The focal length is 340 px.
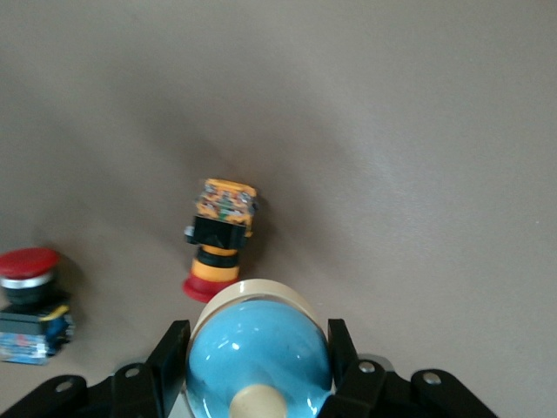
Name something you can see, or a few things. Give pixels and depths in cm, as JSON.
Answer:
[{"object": "blue bell", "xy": [257, 353], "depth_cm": 11.9}]

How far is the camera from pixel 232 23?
0.21 meters

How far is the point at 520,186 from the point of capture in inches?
8.38

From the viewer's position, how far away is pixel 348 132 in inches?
8.52

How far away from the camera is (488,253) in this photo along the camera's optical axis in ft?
0.73

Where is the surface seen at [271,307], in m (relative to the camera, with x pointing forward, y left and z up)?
(0.133, 0.003, -0.038)

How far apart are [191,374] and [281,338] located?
0.125 ft

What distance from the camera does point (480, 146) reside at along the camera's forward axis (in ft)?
0.69

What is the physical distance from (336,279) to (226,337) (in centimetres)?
12.5

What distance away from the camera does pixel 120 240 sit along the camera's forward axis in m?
0.24

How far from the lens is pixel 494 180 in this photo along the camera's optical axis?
214 mm

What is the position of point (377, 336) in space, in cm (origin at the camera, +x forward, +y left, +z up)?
(24.0, -6.9, -9.0)

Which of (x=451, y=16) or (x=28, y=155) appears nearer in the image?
(x=451, y=16)

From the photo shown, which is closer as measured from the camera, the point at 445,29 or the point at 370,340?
the point at 445,29

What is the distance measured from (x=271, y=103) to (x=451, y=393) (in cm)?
18.0

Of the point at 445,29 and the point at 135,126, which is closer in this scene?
the point at 445,29

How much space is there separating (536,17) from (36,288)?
0.36 metres

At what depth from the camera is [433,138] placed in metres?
0.21
